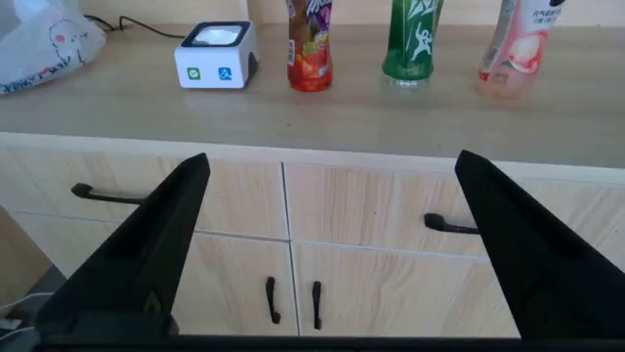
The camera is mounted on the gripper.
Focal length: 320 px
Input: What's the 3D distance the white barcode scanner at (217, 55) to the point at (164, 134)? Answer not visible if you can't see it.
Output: roughly 139 mm
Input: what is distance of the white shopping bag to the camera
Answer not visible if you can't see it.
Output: The white shopping bag sits about 502 mm away.
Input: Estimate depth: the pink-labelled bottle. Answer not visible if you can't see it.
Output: The pink-labelled bottle sits about 394 mm away.
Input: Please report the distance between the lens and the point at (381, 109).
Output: Estimated at 425 mm.
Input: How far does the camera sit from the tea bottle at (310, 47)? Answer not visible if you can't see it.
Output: I'd say 419 mm.
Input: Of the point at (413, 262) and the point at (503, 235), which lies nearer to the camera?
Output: The point at (503, 235), by the look of it.
